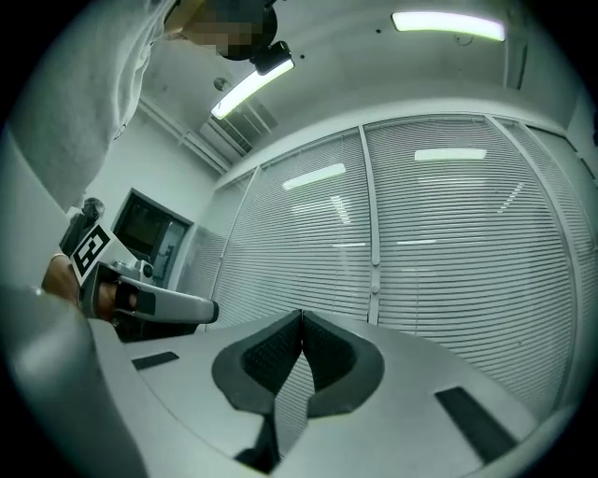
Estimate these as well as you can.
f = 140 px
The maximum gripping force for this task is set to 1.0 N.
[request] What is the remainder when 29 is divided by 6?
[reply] The remainder when 29 is divided by 6 is 5.
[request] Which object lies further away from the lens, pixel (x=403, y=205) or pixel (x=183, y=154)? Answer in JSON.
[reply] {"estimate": "pixel (x=183, y=154)"}
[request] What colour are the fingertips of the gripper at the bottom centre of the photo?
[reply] Black or dark grey
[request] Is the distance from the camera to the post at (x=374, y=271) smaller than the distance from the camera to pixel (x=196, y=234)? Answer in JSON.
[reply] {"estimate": true}
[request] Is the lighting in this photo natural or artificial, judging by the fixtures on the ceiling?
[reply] Artificial
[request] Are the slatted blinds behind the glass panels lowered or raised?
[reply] Lowered
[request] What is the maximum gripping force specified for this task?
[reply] 1.0 N
